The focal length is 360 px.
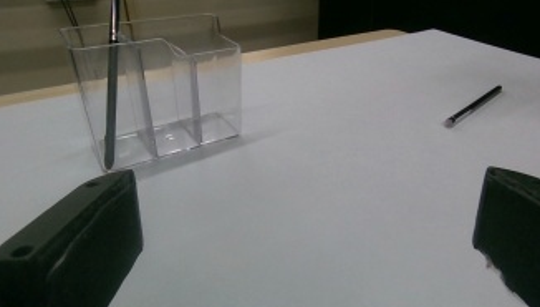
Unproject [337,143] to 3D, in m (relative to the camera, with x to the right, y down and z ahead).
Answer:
(0.064, -0.009, 0.342)

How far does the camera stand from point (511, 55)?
1.903 feet

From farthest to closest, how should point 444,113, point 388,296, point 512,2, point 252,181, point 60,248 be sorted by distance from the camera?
point 512,2 → point 444,113 → point 252,181 → point 388,296 → point 60,248

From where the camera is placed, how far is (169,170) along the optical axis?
29.9 cm

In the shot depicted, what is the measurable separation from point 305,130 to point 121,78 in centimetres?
17.7

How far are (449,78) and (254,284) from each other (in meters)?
0.42

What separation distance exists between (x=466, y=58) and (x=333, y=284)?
0.50 m

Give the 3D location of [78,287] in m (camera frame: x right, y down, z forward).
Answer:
(-0.035, 0.024, 0.064)

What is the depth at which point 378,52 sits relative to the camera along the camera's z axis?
584 millimetres

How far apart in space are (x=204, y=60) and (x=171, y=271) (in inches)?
6.38

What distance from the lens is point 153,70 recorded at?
0.27 metres

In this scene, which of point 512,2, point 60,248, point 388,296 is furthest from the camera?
point 512,2

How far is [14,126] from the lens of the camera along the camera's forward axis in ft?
1.15

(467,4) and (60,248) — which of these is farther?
(467,4)

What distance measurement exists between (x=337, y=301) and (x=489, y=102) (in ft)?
1.17

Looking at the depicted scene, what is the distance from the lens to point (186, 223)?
0.813ft

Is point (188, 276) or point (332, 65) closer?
point (188, 276)

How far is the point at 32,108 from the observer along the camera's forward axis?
385mm

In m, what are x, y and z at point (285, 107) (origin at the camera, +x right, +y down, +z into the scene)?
(0.018, -0.052, 0.405)

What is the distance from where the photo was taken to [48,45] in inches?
51.79

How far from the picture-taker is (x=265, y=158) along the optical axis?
31.7cm

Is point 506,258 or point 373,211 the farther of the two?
point 373,211

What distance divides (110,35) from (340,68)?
0.32 meters
